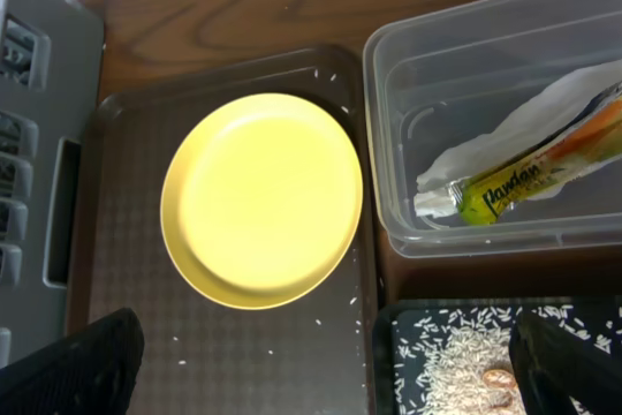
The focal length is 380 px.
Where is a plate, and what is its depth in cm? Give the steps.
Pixel: (262, 196)
Edge pixels: (213, 298), (311, 102)
Span in the image = sqrt((311 - 213)^2 + (298 - 102)^2) = 219 px
True span ≈ 18.6 cm
Depth = focal length * true span / span in the image = 380 * 18.6 / 219 = 32.3 cm
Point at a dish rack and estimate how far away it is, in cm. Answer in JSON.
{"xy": [29, 46], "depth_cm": 36.3}
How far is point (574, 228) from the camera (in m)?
0.261
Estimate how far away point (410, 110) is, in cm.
31.0
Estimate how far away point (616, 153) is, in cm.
22.7
